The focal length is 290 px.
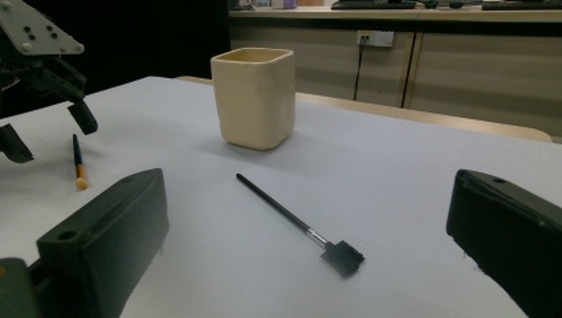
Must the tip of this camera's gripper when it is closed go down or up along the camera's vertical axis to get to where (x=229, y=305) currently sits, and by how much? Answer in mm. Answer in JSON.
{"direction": "down", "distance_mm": 88}

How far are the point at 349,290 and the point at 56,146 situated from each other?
425mm

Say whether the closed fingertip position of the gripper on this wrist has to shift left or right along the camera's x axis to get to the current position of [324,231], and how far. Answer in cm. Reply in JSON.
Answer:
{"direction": "right", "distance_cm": 2.8}

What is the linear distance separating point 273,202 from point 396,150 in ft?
0.584

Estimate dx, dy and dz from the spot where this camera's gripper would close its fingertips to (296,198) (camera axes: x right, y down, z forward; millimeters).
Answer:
(7, 30, 168)

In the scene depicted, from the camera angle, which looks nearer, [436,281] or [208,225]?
[436,281]

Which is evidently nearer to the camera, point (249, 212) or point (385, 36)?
point (249, 212)

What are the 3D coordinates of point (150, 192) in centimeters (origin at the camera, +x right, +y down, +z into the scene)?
(-3.3, 0.9, 7.3)

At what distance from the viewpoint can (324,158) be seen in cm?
34.3

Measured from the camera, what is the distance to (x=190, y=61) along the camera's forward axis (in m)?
1.344

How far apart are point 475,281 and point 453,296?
0.88 inches

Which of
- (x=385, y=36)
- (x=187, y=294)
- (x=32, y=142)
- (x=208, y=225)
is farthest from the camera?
(x=385, y=36)

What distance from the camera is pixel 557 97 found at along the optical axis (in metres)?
1.159

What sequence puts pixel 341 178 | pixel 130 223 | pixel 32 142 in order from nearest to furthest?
1. pixel 130 223
2. pixel 341 178
3. pixel 32 142

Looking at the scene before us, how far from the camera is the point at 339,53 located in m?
1.498

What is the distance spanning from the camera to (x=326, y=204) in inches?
10.62

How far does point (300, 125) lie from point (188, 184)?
19.2cm

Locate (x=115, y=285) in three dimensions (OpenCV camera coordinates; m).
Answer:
(-0.035, 0.027, 0.060)

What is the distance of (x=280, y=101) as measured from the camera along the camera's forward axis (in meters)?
0.339

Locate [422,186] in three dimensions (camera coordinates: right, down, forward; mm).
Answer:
(143, 28, 288)

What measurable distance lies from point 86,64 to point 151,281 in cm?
110.3

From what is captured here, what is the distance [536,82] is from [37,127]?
163.0cm

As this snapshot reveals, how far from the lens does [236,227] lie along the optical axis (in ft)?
0.816

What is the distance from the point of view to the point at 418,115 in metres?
0.497

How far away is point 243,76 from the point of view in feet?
1.027

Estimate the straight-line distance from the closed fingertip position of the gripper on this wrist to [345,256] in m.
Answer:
0.126

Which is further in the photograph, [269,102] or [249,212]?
[269,102]
